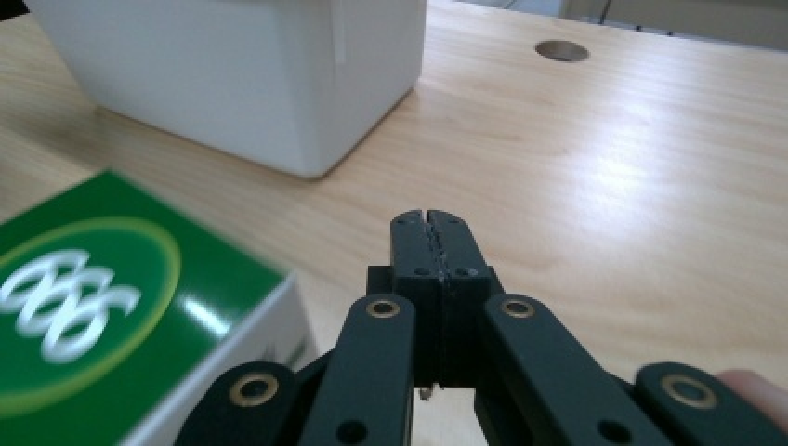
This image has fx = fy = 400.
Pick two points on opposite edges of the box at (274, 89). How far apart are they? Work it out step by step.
Physical span ≈ 23.6 cm
Edges: (84, 89), (409, 89)
Span in the image = 409 − 84 = 325 px
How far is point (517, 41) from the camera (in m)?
0.393
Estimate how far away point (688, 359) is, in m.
0.166
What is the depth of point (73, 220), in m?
0.119
